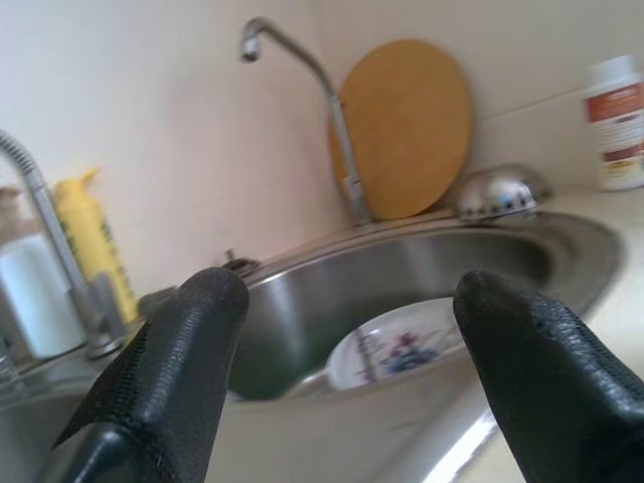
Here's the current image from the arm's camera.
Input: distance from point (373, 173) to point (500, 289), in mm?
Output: It's about 639 millimeters.
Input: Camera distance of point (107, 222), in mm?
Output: About 499 millimeters from the camera.
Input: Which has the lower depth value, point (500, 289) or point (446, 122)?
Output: Point (500, 289), it seems.
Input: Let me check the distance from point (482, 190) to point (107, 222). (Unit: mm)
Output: Approximately 472 millimeters.
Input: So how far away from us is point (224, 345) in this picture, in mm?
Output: 82 millimeters or so.
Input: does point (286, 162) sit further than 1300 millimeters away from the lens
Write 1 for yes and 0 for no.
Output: 0
